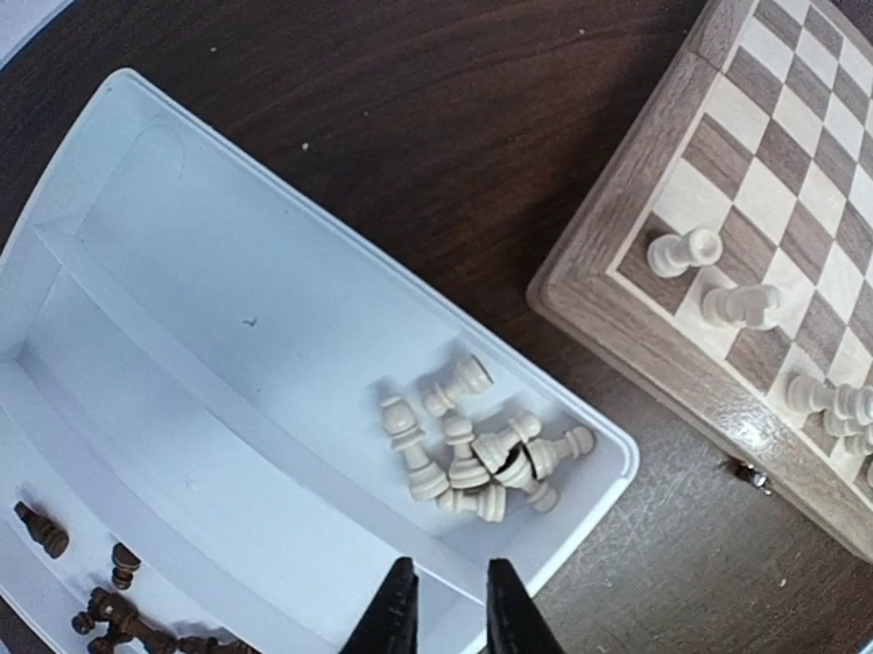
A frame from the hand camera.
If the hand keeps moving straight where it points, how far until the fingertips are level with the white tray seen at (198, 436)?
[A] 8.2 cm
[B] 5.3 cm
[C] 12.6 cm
A
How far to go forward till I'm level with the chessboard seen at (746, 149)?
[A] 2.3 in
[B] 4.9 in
B
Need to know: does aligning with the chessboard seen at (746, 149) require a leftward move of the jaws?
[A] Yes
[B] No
B
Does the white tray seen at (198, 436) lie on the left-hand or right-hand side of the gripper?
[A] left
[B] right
A
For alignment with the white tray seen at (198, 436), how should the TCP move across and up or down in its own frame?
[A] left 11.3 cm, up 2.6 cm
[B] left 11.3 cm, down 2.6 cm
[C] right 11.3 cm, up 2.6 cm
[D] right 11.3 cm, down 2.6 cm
B
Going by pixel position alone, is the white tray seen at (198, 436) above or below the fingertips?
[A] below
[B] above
B
